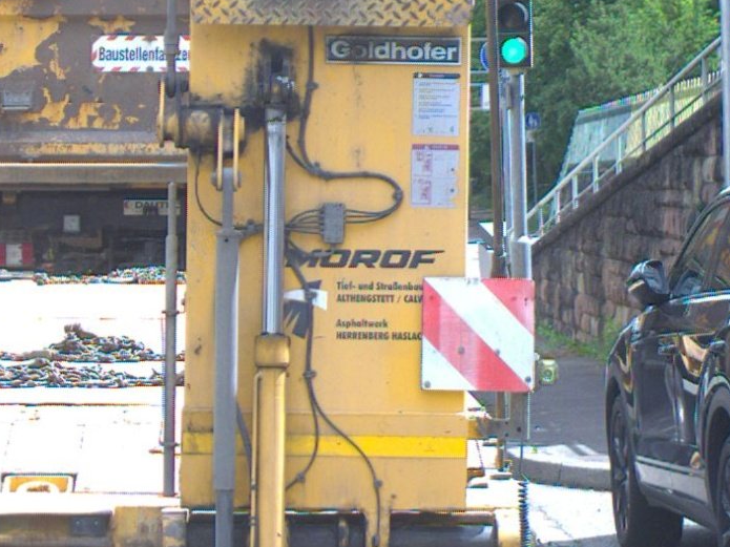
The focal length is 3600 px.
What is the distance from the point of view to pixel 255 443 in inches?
351

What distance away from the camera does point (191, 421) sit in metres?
10.6

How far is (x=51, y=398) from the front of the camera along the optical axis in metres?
11.3

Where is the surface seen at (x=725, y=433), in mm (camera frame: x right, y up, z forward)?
(1173, -517, 11833)

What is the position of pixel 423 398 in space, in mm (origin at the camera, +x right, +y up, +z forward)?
(152, -321, 9372)

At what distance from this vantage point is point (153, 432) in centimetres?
1017

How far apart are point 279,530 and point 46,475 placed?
948 millimetres

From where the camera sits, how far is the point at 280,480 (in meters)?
8.95

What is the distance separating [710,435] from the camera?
13.2 meters

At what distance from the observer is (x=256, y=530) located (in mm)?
9070

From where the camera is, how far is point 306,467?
8.77 metres

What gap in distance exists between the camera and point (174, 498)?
935 centimetres

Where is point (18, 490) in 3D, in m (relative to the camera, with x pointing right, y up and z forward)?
(-0.91, -0.57, 9.43)

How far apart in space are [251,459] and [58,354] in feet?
16.0
